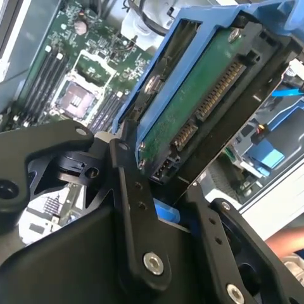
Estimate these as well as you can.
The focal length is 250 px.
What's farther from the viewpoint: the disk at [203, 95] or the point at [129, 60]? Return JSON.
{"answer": "point at [129, 60]"}
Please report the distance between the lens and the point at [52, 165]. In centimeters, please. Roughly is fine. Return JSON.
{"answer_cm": 9}
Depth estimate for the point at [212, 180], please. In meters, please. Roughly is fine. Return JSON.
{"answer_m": 0.40}
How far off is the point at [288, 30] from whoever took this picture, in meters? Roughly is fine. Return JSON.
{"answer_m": 0.08}
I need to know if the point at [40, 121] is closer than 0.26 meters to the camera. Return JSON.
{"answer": false}
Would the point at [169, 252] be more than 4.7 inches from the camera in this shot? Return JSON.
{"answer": false}
